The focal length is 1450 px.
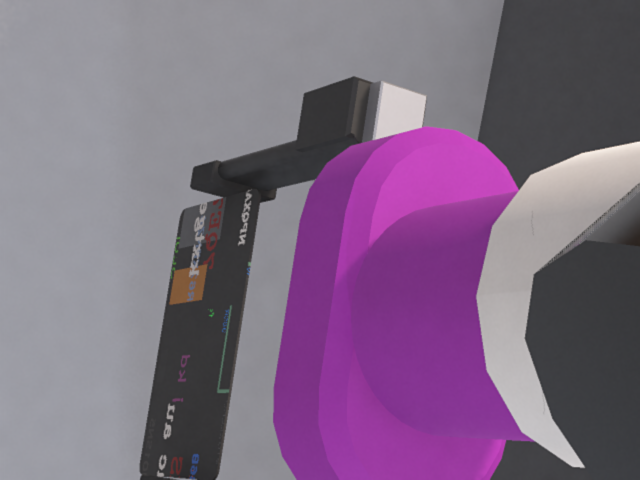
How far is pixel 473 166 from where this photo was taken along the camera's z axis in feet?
1.118

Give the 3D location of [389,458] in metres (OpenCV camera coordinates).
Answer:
(0.015, 0.048, 0.322)

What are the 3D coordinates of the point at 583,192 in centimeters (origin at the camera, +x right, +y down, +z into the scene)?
(4.7, -0.8, 25.7)

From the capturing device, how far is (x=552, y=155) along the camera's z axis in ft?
3.729

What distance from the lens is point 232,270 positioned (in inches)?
16.94

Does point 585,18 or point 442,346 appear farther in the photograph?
point 585,18

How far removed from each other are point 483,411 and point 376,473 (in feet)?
0.134

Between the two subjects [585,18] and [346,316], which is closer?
[346,316]

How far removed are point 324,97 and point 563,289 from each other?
176mm

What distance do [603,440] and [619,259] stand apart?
46mm

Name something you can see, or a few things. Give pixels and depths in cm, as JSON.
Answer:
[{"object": "card", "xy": [200, 338], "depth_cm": 43.9}]

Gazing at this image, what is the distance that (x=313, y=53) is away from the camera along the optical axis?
1.838 meters

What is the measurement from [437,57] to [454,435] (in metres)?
1.569

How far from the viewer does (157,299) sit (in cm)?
165.9

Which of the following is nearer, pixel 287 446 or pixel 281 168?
pixel 287 446

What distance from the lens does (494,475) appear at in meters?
1.040

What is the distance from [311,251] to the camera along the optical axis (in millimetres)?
336

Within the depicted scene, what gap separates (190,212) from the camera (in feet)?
1.528
